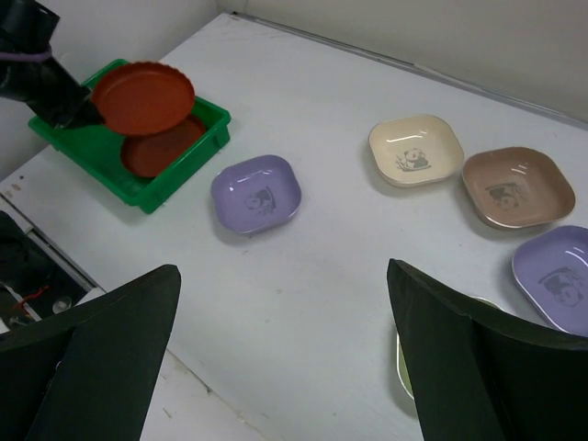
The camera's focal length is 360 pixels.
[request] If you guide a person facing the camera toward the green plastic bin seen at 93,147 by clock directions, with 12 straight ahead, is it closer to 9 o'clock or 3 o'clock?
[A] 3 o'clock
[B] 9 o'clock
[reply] A
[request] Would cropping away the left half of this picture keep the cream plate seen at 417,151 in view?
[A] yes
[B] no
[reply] A
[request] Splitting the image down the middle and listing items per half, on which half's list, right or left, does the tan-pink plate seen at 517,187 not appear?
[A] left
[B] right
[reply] A
